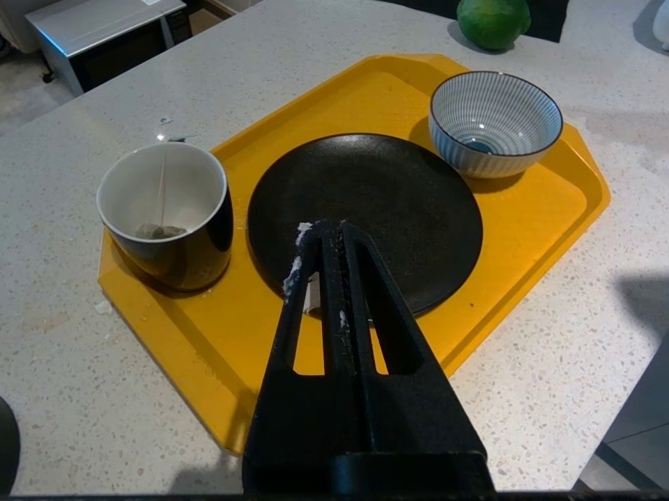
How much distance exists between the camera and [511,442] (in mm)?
330

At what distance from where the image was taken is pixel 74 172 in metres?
0.44

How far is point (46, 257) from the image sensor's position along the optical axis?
384 mm

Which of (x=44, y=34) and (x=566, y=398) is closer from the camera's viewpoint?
(x=566, y=398)

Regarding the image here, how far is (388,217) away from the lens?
422 mm

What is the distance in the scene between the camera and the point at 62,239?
39.5 centimetres

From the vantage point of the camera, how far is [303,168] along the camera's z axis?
440 mm

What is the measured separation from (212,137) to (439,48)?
0.32 metres

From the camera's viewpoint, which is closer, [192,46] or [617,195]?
[617,195]

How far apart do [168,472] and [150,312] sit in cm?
11.3

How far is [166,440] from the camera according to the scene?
0.31 metres

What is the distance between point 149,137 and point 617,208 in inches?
18.68

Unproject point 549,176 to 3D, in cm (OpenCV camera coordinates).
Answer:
(21.4, -7.4, 47.5)

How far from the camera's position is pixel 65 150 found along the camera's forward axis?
0.46m

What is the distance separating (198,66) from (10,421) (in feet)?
1.42

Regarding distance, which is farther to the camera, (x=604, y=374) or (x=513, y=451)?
(x=604, y=374)

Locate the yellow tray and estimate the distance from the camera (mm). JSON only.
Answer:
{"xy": [533, 209], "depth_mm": 450}

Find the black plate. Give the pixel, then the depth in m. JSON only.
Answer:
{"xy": [366, 215], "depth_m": 0.422}

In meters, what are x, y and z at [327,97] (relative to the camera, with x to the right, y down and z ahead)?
(-0.009, -0.173, 0.516)
